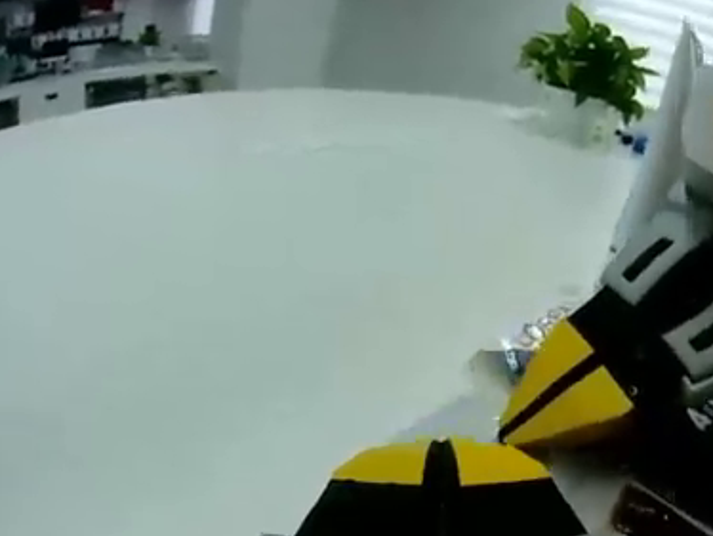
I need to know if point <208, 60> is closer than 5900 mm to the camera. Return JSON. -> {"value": true}
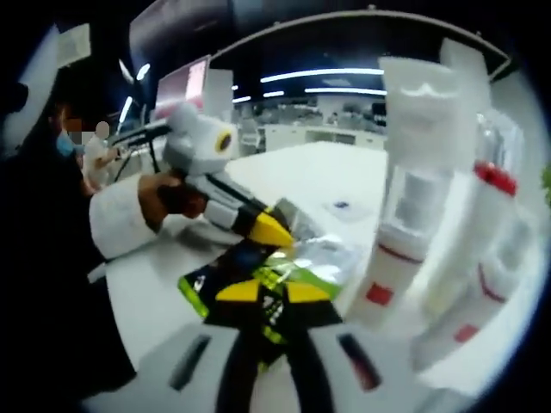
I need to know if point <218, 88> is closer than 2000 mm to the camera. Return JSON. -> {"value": false}
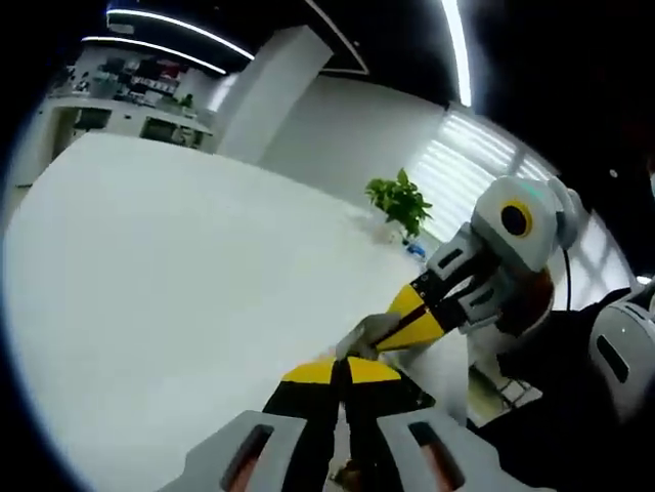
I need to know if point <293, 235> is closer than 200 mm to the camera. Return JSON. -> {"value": false}
